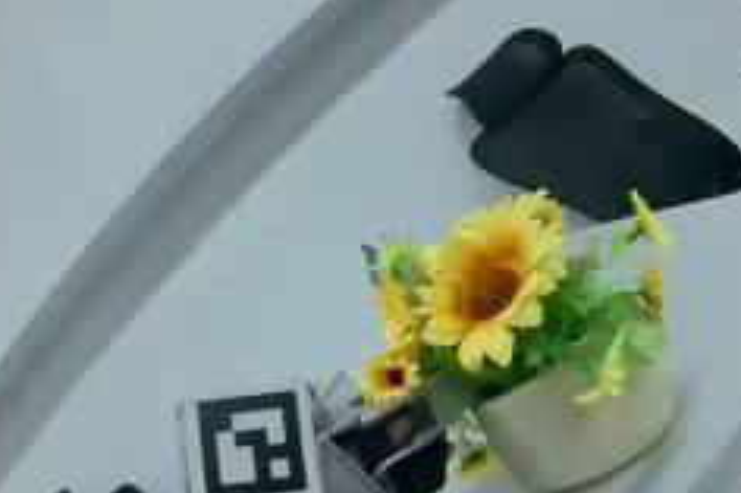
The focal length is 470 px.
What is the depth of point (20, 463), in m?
1.112
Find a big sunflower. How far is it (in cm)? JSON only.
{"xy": [497, 265], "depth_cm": 26.1}
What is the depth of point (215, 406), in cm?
22.5
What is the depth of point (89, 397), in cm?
112.7
